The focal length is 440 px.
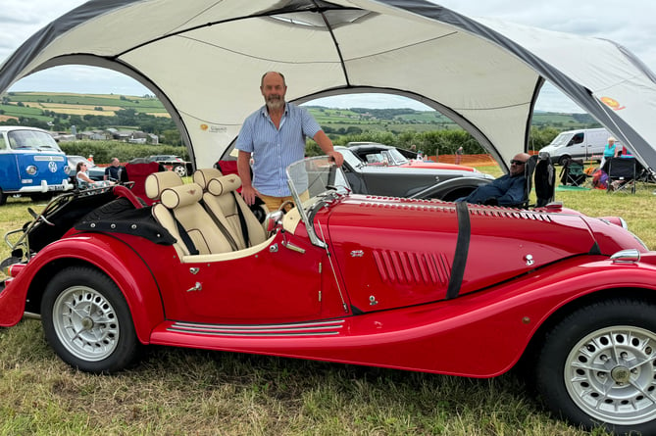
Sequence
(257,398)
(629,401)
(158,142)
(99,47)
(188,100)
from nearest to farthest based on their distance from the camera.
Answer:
(629,401) < (257,398) < (99,47) < (188,100) < (158,142)

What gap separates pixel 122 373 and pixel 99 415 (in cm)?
47

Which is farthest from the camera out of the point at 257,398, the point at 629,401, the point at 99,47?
the point at 99,47

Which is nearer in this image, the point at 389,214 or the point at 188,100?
the point at 389,214

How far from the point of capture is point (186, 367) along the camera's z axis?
3307 mm

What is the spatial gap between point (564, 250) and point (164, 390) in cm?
276

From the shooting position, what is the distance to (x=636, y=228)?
316 inches

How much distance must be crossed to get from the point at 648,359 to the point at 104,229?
349 cm

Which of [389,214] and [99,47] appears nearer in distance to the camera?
[389,214]

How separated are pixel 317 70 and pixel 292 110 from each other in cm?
380

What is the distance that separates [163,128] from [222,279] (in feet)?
26.5

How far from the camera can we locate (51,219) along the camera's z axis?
3959 mm

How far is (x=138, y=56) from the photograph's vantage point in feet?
21.0

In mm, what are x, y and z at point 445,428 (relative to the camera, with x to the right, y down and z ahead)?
(669, 1198, 2504)

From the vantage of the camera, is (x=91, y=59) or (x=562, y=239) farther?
(x=91, y=59)

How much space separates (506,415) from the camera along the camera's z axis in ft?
8.67

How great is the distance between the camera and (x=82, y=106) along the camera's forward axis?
42.9 meters

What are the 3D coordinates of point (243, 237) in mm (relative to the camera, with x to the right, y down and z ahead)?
(-727, 169, 3799)

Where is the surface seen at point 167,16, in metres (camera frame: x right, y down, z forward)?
(-1.80, -2.26, 4.93)

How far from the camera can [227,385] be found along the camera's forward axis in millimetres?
3039

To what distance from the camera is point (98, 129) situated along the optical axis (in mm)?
40219

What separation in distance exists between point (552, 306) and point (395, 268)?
88 centimetres

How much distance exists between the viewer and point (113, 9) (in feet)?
12.4
